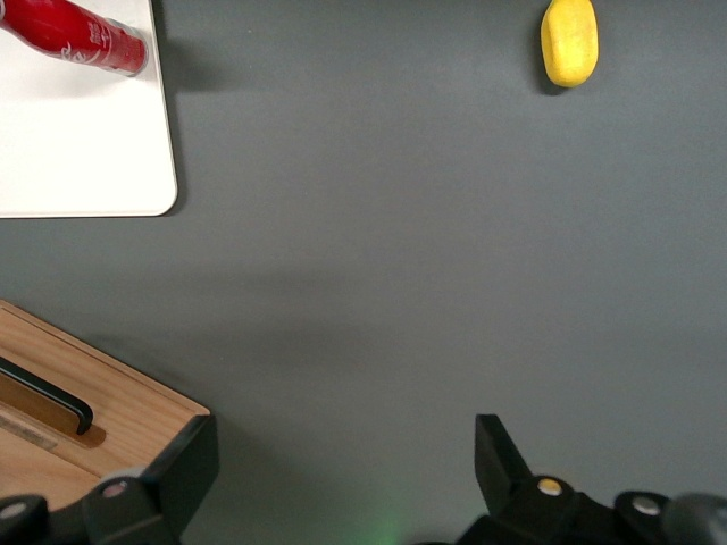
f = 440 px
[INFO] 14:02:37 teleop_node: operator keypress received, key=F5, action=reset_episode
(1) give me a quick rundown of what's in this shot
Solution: A grey surface with a red bottle on a white board or tray at top left, a yellow lemon-like object at top right, a wooden unit with a black handle at lower left, and black gripper jaws along the bottom.
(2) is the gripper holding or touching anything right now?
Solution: The gripper isn't holding anything; its jaws are open with nothing between them.
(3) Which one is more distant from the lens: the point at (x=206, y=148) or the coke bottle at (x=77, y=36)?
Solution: I think the point at (x=206, y=148).
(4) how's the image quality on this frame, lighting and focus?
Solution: The frame is reasonably sharp and evenly lit, with soft shadows and a faint green glow near the bottom edge.
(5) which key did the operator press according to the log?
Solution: F5
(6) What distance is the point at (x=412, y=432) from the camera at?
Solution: 592 millimeters, roughly.
